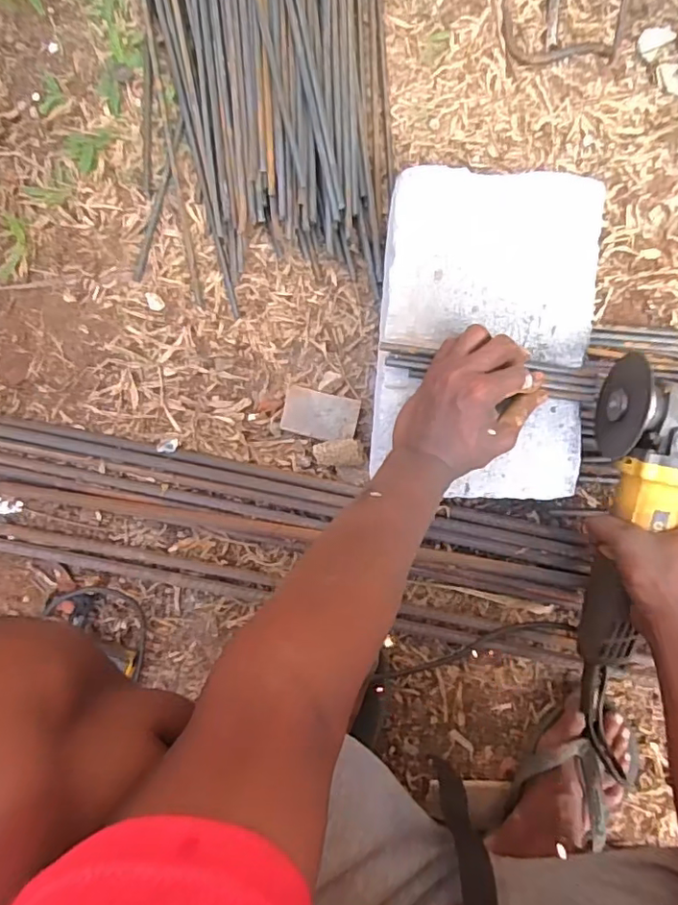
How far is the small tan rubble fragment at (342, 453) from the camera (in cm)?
60.5
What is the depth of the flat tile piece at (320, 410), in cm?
62.2
